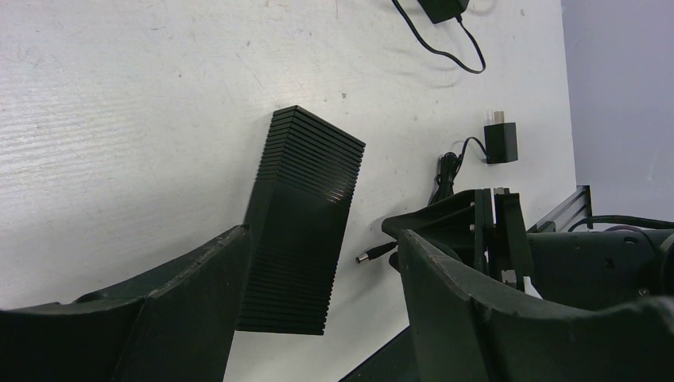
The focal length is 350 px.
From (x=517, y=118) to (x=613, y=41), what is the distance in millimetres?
302

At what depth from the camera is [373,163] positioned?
0.300m

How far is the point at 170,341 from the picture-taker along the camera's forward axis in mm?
80

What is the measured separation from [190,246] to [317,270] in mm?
81

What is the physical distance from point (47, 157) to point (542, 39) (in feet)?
2.158

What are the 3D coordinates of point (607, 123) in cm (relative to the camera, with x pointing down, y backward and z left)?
(-13.4, -63.8, -51.2)

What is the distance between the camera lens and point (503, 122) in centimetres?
44.2

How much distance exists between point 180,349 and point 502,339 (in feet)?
0.243

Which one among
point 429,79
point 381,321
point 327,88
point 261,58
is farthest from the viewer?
point 429,79

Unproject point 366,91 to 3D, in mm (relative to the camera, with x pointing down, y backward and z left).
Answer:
(-89, -295, -27)

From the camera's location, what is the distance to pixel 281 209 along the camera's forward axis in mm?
210

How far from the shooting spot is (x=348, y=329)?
283 mm

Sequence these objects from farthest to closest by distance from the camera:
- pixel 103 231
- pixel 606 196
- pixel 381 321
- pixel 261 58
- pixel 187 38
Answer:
pixel 606 196, pixel 381 321, pixel 261 58, pixel 187 38, pixel 103 231

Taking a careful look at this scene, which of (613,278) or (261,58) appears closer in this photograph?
(613,278)

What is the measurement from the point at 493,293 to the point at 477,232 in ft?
0.449

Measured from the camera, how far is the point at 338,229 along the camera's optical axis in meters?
0.239

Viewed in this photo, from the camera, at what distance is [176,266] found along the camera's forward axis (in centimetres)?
9.7

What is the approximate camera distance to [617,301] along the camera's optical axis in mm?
176

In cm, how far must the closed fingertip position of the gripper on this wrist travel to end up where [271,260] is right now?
6.9

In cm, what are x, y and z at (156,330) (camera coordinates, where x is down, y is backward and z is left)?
(2.9, -7.4, 3.9)

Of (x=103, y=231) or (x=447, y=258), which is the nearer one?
(x=447, y=258)

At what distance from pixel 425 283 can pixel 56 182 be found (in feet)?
0.569

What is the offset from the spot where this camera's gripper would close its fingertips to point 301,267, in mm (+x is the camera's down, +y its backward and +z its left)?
(29, -70, 16)

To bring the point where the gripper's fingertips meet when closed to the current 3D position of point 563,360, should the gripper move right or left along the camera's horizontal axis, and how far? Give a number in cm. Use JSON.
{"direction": "right", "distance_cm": 3.6}

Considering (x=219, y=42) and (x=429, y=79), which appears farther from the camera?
(x=429, y=79)

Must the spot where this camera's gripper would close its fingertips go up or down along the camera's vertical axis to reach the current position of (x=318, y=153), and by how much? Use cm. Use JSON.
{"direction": "up", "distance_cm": 4.5}

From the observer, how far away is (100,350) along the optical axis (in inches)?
2.24
